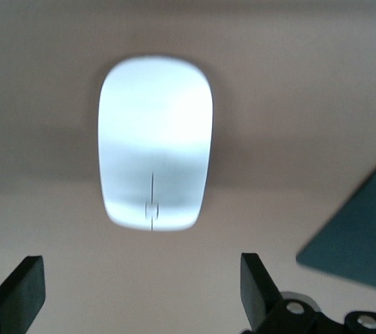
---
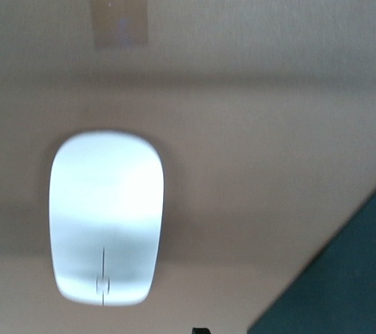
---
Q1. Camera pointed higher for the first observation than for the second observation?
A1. No

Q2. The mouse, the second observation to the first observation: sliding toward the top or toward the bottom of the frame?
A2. Toward the top

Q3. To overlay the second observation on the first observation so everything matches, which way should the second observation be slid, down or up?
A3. Up

